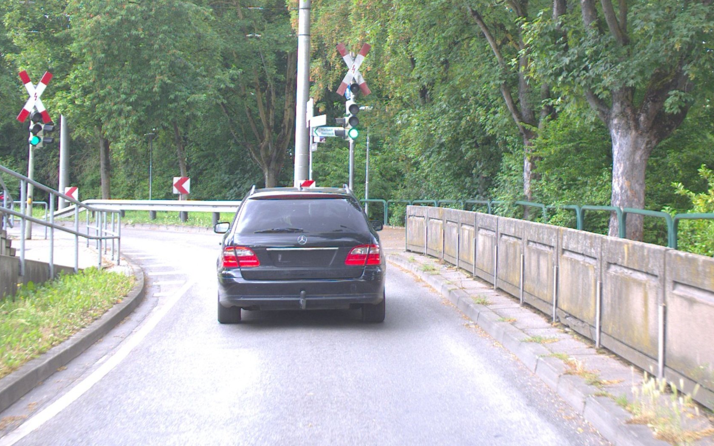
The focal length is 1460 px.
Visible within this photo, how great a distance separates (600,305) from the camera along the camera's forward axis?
39.5 ft

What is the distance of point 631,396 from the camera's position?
9.45 m

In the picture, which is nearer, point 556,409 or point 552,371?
point 556,409

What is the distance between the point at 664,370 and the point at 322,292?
201 inches

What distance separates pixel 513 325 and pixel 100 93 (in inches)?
1425

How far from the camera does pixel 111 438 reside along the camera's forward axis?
851 cm

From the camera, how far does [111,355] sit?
1258 centimetres

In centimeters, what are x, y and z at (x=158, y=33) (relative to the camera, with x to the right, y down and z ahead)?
(-641, -606, 4685)

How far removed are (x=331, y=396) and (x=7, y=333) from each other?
3.23 metres

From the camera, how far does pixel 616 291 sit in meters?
11.3

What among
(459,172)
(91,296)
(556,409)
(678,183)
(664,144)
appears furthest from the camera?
(459,172)

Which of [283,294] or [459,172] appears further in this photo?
[459,172]

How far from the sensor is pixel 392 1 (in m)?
35.0

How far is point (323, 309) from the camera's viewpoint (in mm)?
14347

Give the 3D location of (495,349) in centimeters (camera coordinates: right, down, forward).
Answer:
(123, 112, 1299)

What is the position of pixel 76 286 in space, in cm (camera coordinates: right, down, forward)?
(-336, 76, 1745)

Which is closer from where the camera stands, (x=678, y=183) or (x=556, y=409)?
(x=556, y=409)

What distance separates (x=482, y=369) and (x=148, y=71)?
37.1 m

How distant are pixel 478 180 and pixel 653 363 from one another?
2932 cm

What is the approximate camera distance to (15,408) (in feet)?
31.1

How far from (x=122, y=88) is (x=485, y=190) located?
1466 cm

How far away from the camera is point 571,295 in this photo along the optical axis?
1345cm

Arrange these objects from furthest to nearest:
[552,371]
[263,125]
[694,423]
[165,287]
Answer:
[263,125]
[165,287]
[552,371]
[694,423]
